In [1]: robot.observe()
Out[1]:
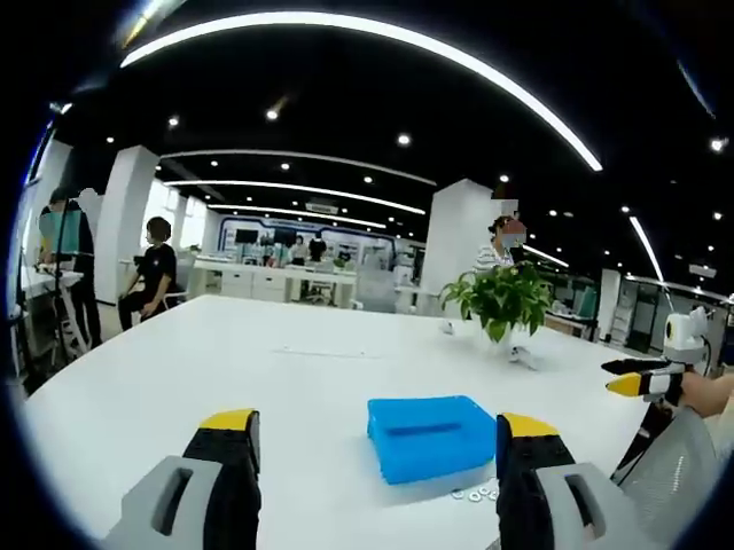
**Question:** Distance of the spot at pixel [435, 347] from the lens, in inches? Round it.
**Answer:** 31

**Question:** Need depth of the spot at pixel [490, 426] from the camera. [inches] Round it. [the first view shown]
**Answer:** 11

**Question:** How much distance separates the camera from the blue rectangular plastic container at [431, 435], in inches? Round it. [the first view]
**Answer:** 12

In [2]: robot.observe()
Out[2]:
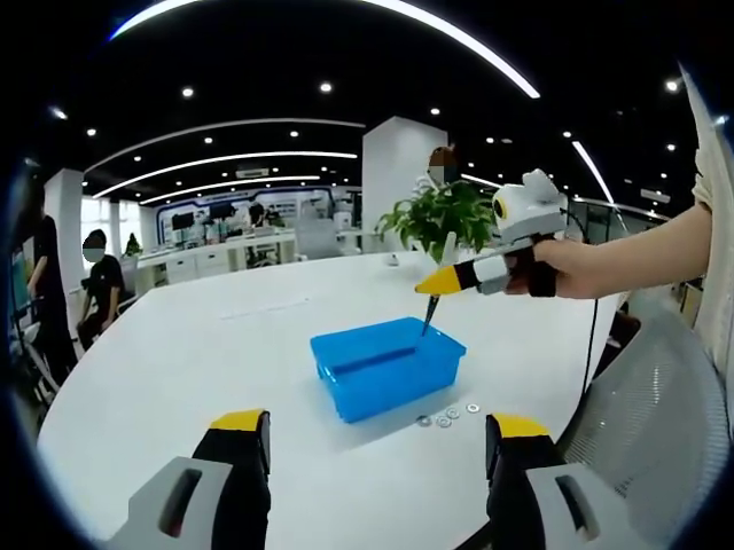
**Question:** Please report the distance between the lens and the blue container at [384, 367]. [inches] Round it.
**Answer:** 13

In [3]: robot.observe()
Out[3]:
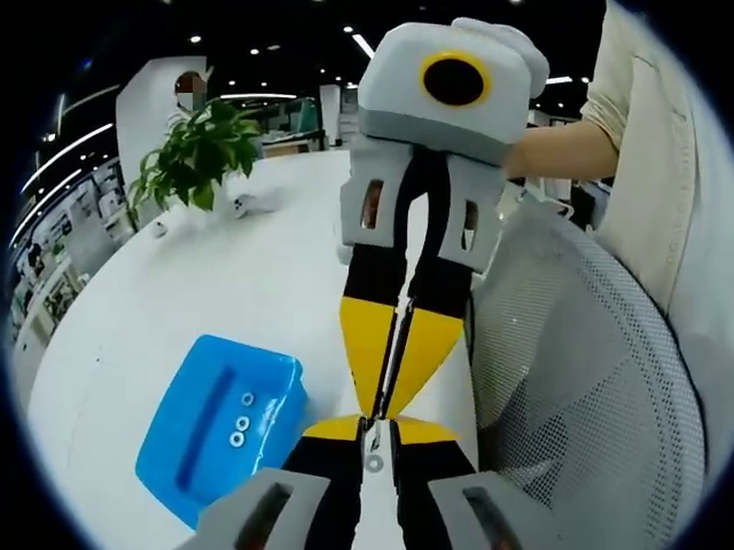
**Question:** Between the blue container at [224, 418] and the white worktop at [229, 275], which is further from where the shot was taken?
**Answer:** white worktop

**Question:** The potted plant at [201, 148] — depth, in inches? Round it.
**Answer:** 13

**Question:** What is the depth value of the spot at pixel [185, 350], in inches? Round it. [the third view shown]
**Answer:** 9

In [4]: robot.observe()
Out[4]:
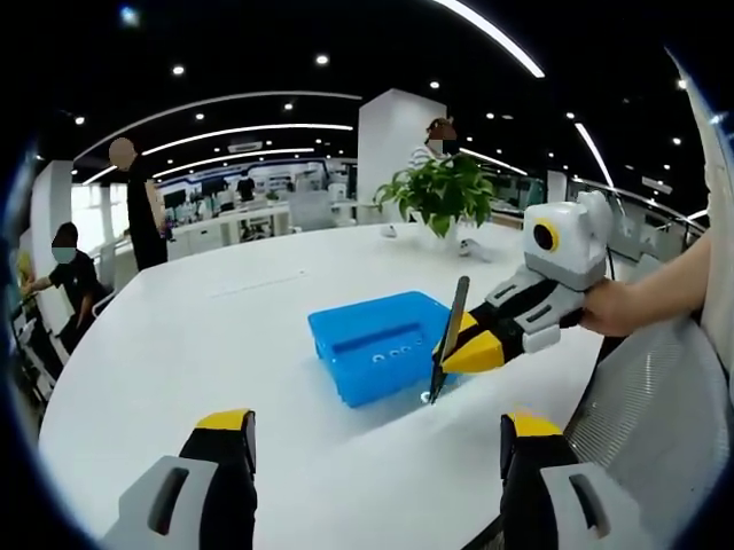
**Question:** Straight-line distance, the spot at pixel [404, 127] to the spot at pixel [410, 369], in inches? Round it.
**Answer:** 125

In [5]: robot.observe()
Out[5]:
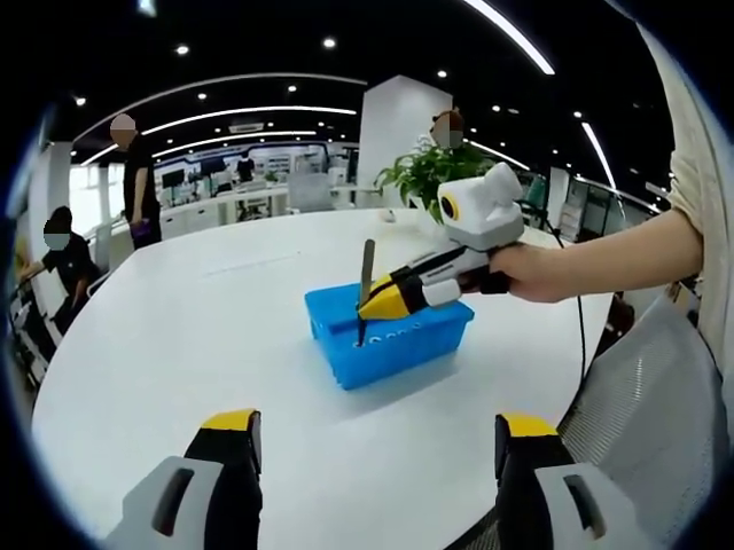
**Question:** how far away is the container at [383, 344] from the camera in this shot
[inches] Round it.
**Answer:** 8

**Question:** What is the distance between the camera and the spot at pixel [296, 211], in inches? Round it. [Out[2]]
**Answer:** 183

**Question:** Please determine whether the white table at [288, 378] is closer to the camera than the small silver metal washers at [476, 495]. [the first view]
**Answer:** no

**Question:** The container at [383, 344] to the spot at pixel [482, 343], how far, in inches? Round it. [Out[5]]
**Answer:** 6

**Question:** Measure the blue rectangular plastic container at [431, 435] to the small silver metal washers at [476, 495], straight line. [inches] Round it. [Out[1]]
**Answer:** 5

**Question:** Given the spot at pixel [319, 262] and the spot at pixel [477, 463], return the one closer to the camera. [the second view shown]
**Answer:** spot at pixel [477, 463]

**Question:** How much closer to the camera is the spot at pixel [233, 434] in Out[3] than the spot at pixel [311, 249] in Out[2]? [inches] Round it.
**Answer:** 79

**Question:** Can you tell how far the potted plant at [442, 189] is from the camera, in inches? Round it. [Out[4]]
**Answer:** 25

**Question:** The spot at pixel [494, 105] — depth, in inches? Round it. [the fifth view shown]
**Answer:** 103

